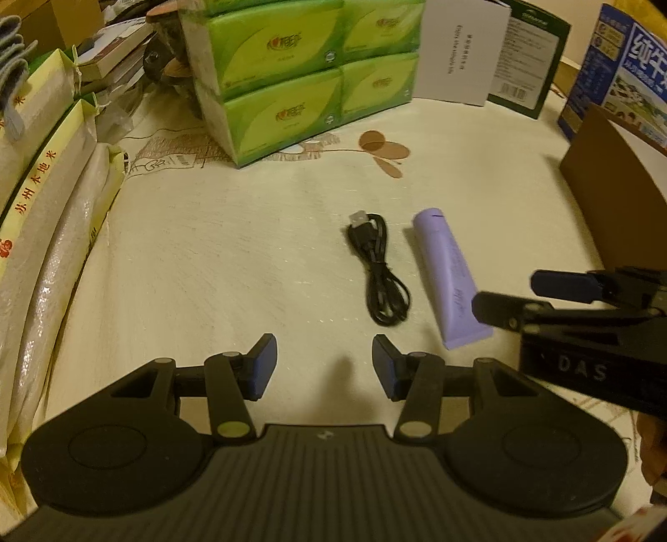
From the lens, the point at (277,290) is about 23.1 centimeters away.
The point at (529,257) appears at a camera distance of 25.1 centimeters.
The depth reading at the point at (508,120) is 39.1 centimeters.
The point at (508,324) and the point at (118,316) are 27.8 centimeters apart.
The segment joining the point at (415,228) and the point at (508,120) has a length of 32.9 centimeters.
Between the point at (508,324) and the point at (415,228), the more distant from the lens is the point at (415,228).
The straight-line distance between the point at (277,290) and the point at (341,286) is 4.8 centimeters.
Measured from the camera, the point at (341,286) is 23.4 centimeters away.
